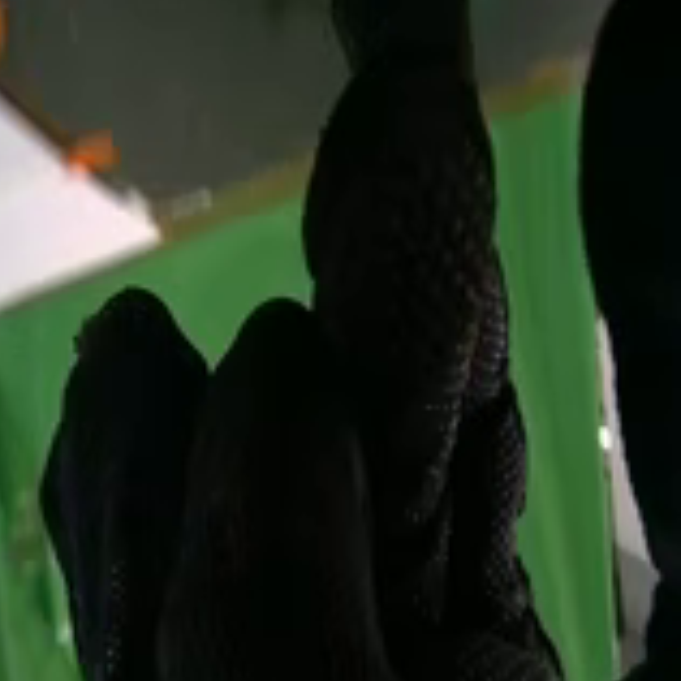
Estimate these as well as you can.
**Estimate the depth separation of the spot at pixel (131, 217) relative to the spot at pixel (10, 221). Use meters.**
0.07 m

**Let me know the depth of the spot at pixel (53, 377). Use meters.**
1.24 m

**How far do you reckon the spot at pixel (553, 558) is from the spot at pixel (131, 217) (meters)?**
1.37 m

**What's the as-the-crow-flies distance from the spot at pixel (527, 260) to the spot at pixel (549, 545) (meters)?**
0.45 m

**Quick sanity check: the spot at pixel (553, 558) more than 3 m out from the camera? True or false?**
false

**Report the depth value at the spot at pixel (549, 545). Use meters.**
1.38 m

**How far from the camera would you say the spot at pixel (592, 368) is (meters)?**
1.39 m

